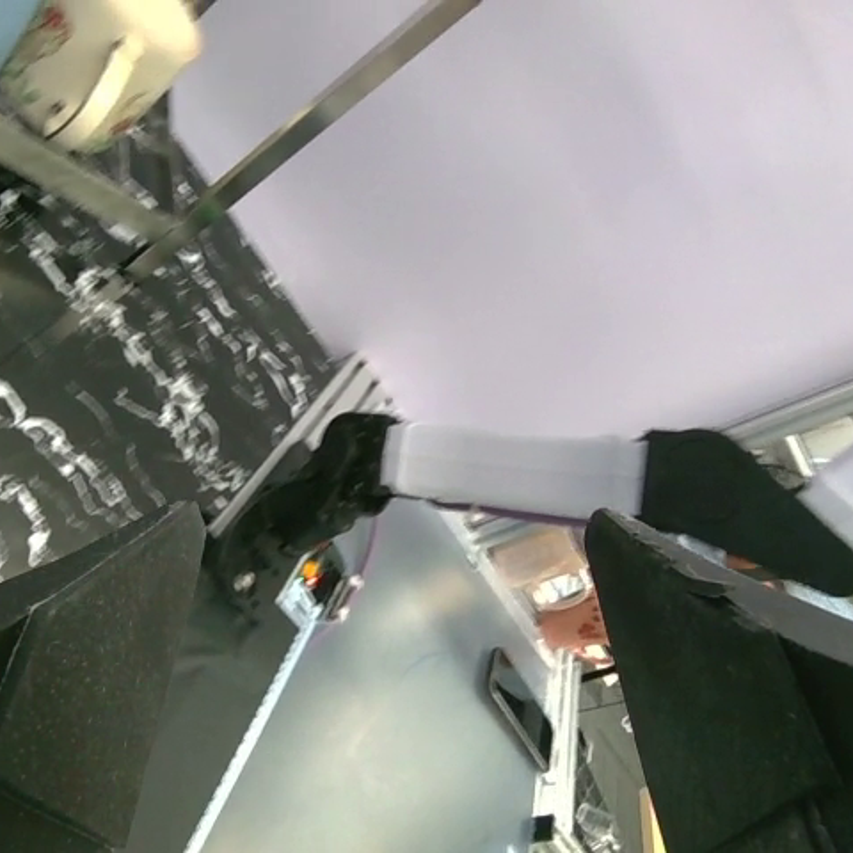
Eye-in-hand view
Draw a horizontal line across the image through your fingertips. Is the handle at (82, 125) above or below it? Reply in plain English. In the image, the handle at (82, 125) is above the fingertips.
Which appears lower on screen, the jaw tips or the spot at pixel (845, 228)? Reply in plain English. The jaw tips are lower in the photo.
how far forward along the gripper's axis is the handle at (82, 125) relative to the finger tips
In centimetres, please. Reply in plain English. The fingertips would draw even with the handle at (82, 125) after a forward move of 37.7 cm.
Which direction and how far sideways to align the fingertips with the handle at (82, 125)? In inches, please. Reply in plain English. With respect to the gripper tips, the lateral displacement of the handle at (82, 125) is 8.6 in to the left.
